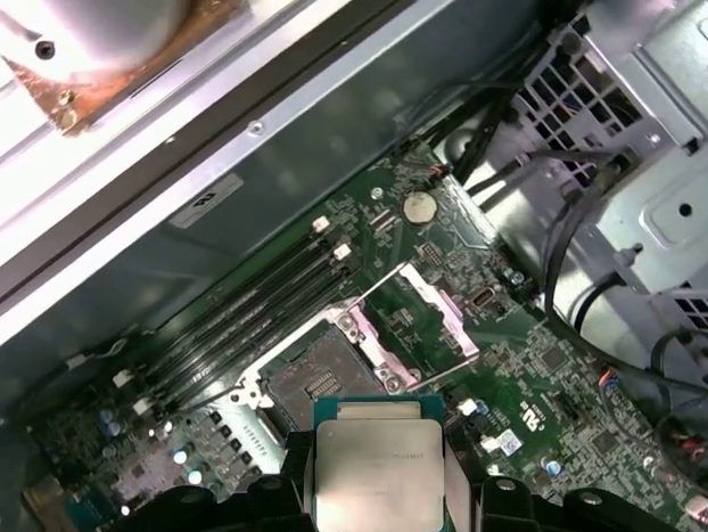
straight-line distance the spot at pixel 682,303 to the cpu cover at 433,322 (mm): 155
farther from camera (the spot at pixel 390,97 vs the cpu cover at 433,322): cpu cover at 433,322
depth at the spot at pixel 141,336 (mm): 276
the spot at pixel 278,449 depth (mm): 271
